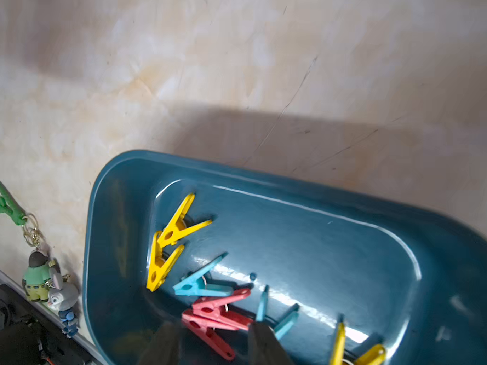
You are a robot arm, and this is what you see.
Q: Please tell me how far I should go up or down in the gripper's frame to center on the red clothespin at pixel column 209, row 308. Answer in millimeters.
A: down: 85
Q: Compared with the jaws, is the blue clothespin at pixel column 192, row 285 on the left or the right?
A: left
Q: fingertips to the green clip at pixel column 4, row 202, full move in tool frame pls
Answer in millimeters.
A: left: 302, then down: 60, then forward: 248
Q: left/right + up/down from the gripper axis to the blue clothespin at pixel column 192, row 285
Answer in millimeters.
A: left: 16, then down: 68
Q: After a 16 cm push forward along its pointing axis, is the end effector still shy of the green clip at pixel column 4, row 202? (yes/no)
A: yes
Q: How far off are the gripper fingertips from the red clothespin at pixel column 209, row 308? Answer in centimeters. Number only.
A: 12.5
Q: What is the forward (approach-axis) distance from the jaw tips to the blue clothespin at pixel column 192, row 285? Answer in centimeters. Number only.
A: 10.0
